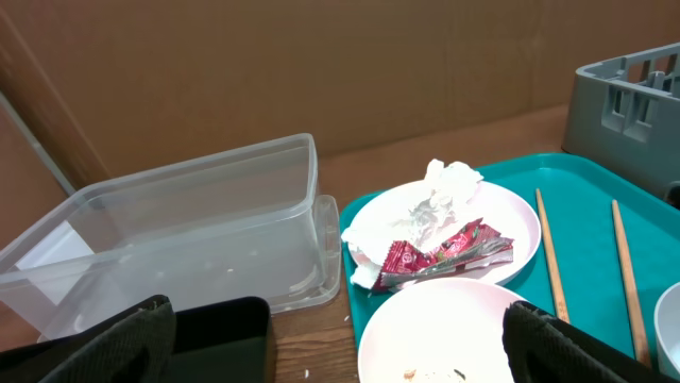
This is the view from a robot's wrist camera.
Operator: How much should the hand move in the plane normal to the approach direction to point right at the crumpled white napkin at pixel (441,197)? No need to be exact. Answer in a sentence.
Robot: Go 103 mm right and 87 mm down.
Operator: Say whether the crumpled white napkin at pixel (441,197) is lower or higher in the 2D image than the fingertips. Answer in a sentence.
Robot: In the 2D image, the crumpled white napkin at pixel (441,197) appears higher than the fingertips.
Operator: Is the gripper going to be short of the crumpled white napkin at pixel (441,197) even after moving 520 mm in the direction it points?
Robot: no
